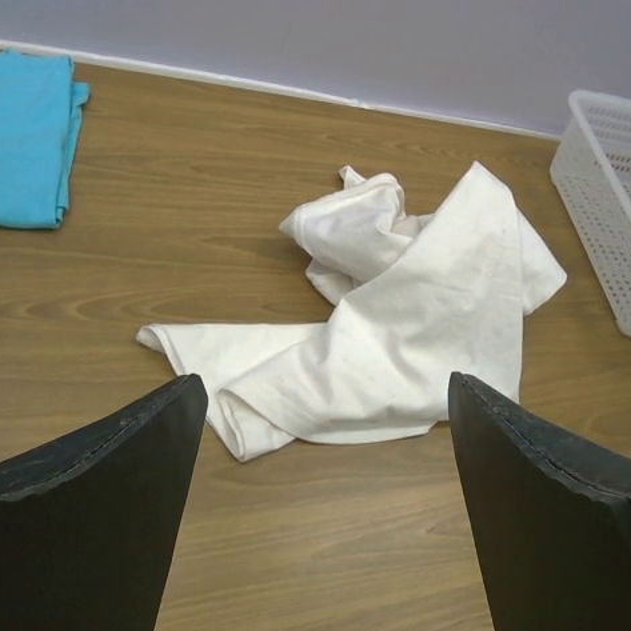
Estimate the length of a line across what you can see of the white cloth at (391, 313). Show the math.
Real size ≈ 31.4 cm
Edge pixels: (226, 444), (519, 213)
Apparent size = √((519 - 226)² + (444 - 213)²) = 373 px
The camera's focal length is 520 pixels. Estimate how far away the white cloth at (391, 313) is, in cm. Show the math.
Distance = focal length × real size / apparent size = 520 × 31.4 / 373 = 43.8 cm
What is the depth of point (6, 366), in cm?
38.0
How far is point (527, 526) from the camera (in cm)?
8.8
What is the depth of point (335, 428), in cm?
42.3
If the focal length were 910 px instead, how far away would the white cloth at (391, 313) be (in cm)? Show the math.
Distance = focal length × real size / apparent size = 910 × 31.4 / 373 = 76.6 cm
